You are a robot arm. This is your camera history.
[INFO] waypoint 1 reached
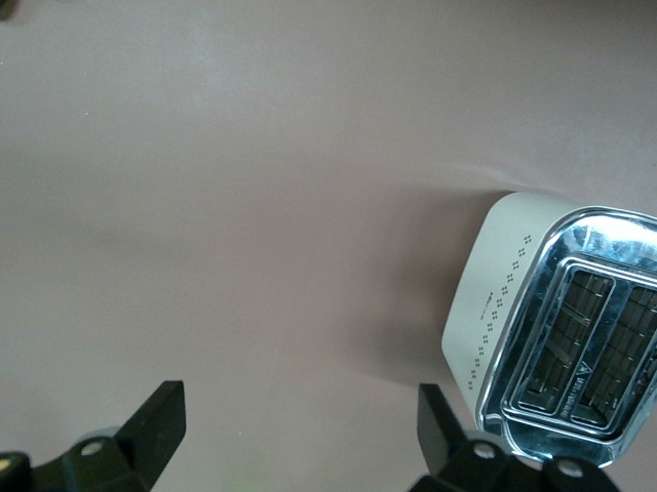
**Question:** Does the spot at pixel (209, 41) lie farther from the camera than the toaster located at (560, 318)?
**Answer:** Yes.

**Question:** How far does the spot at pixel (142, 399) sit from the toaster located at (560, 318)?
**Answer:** 564 mm.

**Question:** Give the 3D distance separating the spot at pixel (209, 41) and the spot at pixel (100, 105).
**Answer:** 161 mm.

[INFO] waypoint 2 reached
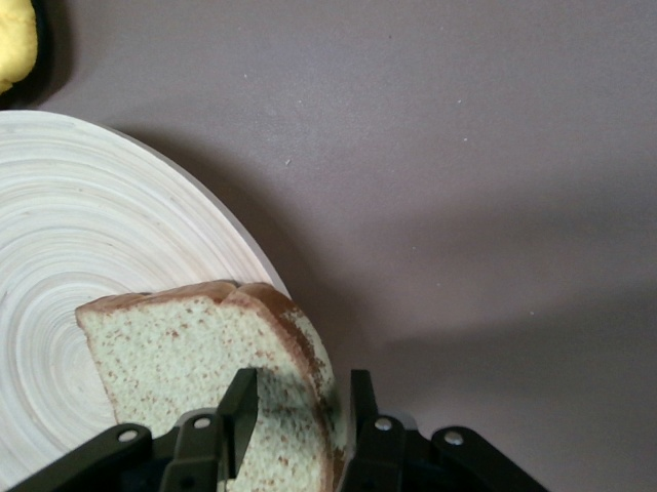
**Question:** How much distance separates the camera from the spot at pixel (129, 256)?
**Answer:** 204 mm.

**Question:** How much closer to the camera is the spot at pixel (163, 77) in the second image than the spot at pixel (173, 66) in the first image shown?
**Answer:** 276 mm.

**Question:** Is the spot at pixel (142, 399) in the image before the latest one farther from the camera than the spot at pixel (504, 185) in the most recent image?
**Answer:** Yes.

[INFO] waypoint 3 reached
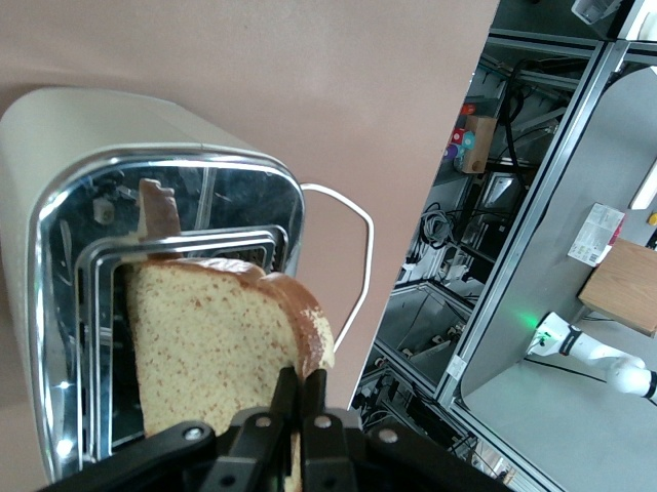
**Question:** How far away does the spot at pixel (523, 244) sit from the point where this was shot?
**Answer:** 1140 mm.

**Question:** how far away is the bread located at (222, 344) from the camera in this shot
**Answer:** 181 mm.

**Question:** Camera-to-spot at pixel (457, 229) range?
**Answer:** 2128 mm.

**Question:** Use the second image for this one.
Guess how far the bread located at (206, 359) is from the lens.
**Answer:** 169 mm.

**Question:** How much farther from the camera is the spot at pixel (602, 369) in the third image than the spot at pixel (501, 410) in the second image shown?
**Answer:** 1382 mm.

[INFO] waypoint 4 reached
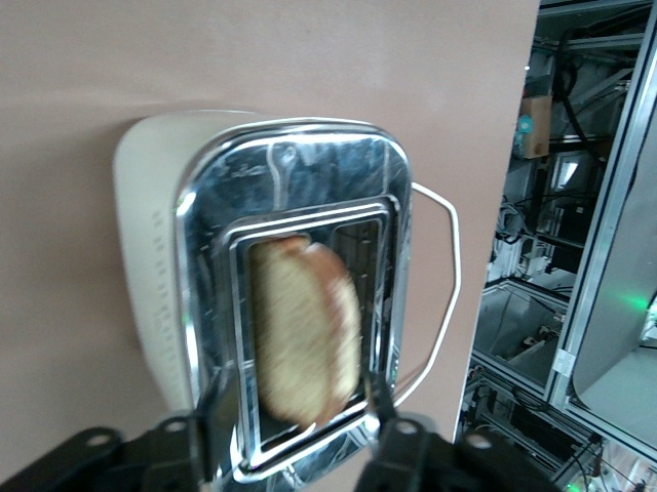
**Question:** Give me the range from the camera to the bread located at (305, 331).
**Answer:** 207 mm.

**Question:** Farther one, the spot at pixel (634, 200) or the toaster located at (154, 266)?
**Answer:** The spot at pixel (634, 200).

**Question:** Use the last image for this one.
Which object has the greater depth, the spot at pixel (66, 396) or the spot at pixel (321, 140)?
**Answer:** The spot at pixel (66, 396).

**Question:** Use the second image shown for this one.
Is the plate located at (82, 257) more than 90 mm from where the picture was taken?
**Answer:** Yes.

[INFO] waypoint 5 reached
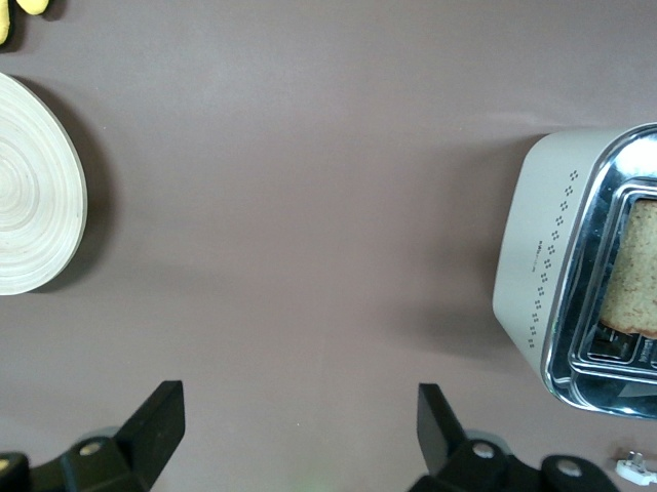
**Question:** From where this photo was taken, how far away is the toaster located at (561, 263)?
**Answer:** 332 mm.

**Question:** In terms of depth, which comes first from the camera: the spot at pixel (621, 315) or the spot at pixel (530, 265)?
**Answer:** The spot at pixel (621, 315).

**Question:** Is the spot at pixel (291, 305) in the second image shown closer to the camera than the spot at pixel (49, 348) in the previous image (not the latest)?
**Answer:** Yes.

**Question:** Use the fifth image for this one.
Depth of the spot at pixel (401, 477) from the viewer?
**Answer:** 592 mm.

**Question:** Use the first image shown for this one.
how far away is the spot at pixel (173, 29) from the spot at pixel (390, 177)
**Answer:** 318 mm.

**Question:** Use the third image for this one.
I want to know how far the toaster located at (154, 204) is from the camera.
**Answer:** 192 mm.

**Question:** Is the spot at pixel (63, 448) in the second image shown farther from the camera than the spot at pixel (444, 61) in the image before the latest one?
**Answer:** No.

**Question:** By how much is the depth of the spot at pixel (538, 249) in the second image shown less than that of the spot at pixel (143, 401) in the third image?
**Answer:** 50 mm.

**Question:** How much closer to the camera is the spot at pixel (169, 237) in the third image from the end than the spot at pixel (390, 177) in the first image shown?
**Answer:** 295 mm.

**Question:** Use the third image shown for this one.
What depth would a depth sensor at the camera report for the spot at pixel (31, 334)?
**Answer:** 190 mm.

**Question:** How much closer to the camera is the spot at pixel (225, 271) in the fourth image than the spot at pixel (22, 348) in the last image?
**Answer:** 415 mm.

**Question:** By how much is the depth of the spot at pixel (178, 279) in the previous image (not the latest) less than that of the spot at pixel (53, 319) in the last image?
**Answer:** 403 mm.

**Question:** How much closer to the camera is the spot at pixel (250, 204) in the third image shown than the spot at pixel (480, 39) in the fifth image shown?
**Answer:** 214 mm.

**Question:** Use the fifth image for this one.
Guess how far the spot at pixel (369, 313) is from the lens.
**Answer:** 533 mm.

